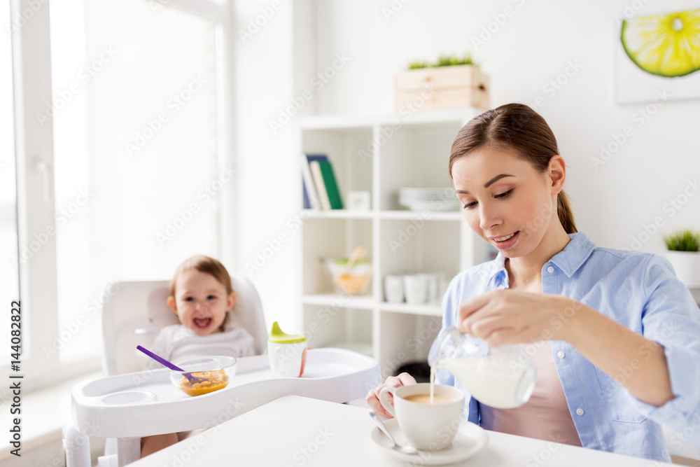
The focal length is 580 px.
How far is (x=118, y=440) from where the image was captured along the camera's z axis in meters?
1.48

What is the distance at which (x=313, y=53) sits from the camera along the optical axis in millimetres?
2953

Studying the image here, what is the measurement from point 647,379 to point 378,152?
64.8 inches

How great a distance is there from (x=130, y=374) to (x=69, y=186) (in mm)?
1124

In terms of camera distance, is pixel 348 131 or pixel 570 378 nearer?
pixel 570 378

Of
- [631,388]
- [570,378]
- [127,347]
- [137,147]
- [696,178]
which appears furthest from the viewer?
[137,147]

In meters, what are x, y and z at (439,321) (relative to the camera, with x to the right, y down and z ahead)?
(0.41, 0.41, 2.71)

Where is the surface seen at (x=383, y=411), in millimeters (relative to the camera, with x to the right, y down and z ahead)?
(61, 327, 1075)

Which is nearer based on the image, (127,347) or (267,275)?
(127,347)

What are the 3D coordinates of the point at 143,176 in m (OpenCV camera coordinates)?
(-0.91, -0.25, 2.58)

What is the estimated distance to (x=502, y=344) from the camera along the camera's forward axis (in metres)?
0.82

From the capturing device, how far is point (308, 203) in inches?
103

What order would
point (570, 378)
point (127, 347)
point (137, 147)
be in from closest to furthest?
point (570, 378)
point (127, 347)
point (137, 147)

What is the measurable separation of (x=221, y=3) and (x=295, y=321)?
1.62 m

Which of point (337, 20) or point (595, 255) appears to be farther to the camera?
point (337, 20)

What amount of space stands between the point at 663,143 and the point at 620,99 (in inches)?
9.3

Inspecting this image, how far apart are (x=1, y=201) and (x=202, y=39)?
129cm

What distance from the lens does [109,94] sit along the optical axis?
2.43 meters

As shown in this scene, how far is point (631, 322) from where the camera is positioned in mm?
1126

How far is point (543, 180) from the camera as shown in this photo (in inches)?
47.5

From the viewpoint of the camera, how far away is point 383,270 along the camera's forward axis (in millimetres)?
2467

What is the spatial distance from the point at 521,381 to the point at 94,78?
2.18 meters

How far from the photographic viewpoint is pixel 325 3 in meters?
2.91
